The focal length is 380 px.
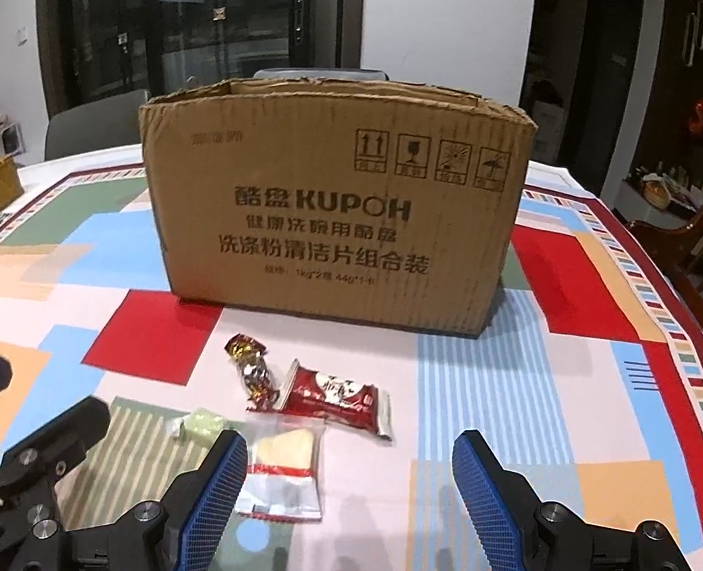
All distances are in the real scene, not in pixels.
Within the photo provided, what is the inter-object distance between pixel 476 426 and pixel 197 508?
0.555ft

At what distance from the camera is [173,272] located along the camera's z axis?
9.98 inches

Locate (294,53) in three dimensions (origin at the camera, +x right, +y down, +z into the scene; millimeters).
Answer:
(-213, -902, 1260)

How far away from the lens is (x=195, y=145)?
195mm

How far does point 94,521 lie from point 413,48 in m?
1.420

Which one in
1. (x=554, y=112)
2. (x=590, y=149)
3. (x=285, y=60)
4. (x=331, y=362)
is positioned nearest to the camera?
(x=331, y=362)

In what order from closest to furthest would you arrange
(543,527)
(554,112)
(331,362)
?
(543,527)
(331,362)
(554,112)

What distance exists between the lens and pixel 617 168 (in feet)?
6.633

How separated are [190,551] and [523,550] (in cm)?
7.3

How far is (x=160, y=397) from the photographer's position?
20.5cm

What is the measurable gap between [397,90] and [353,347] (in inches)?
8.44

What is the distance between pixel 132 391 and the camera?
206mm

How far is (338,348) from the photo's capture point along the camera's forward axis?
0.244 metres

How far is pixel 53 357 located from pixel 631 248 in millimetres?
623

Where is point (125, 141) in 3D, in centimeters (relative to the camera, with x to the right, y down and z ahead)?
(-54.1, -36.6, 75.8)

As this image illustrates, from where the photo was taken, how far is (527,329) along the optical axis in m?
0.264

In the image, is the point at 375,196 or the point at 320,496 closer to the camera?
the point at 320,496

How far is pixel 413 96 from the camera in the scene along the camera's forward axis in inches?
11.42

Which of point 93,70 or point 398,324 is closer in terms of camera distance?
point 398,324

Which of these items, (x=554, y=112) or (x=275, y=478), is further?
(x=554, y=112)

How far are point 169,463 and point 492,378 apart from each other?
20.2cm

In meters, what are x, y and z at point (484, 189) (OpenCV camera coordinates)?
(0.070, -0.052, 0.189)

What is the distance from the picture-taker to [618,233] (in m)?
0.427
